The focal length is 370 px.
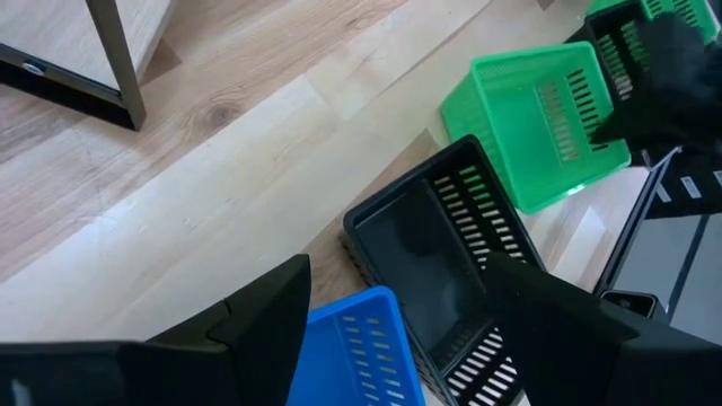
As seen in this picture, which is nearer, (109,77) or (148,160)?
(109,77)

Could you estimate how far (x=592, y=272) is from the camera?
35.9cm

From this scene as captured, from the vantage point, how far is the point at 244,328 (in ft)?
0.21

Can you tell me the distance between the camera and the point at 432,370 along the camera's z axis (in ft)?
0.67

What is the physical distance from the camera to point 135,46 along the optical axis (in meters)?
0.17

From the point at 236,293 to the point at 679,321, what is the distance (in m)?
2.63

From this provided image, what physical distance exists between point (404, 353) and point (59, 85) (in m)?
0.21

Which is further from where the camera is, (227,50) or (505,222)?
(505,222)

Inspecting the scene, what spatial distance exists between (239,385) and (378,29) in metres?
0.28

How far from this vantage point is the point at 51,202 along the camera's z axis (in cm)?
17.8

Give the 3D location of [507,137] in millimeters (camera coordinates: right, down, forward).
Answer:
(131, -64, 333)

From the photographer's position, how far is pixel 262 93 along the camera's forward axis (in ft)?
0.77

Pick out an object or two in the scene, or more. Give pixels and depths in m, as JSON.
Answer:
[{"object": "blue basket", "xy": [351, 350], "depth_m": 0.227}]

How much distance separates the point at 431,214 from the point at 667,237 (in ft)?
7.97

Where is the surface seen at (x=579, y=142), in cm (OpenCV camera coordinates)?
(20.2, -6.1, 34.0)

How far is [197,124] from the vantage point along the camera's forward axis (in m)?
0.21

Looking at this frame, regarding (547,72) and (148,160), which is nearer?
(148,160)

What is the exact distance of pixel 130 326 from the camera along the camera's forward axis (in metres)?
0.18
